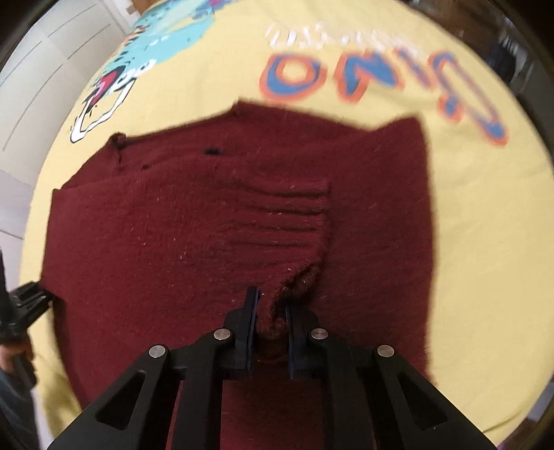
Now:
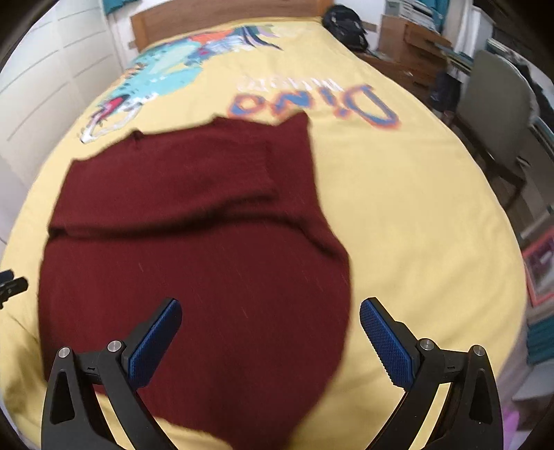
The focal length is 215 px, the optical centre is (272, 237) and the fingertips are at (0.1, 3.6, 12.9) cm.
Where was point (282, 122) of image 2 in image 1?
[377, 126]
